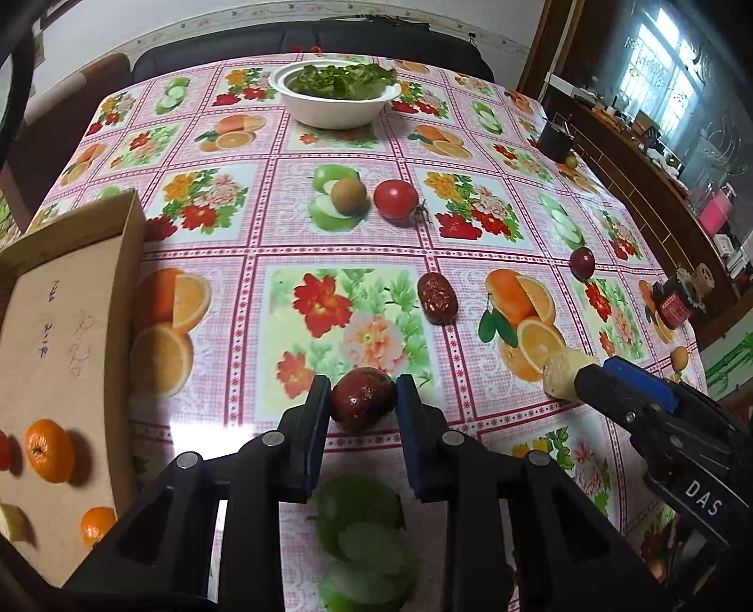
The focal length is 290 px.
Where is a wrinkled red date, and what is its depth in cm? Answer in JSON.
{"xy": [436, 298], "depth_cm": 16.1}
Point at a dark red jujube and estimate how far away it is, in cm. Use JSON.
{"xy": [361, 399], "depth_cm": 10.5}
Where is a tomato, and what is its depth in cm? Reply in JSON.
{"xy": [396, 200], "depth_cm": 19.2}
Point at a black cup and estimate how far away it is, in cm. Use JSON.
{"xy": [556, 137], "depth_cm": 32.3}
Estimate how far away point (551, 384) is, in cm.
14.3
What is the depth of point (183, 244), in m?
0.178
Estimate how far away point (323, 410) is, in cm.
9.8
